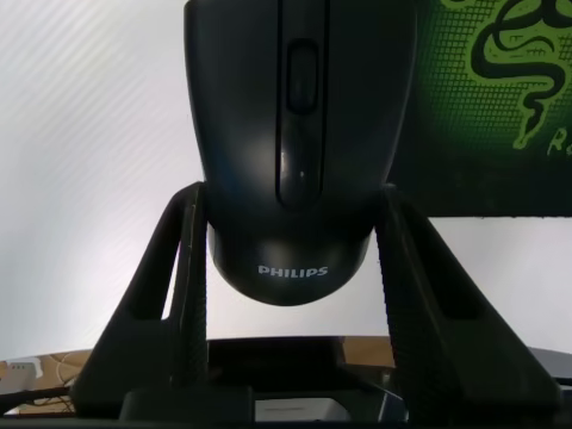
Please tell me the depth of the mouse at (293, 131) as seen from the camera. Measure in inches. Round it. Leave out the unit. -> 4
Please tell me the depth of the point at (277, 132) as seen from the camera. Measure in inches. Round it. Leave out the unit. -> 4
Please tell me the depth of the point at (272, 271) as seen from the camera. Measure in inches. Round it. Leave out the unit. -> 4
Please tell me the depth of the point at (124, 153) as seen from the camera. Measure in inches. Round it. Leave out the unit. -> 9
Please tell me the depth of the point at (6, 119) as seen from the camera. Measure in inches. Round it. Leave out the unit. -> 8
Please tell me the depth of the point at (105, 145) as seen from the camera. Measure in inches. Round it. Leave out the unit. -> 9
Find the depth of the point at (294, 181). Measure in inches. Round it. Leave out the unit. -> 4
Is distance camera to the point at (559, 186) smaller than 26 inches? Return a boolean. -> True
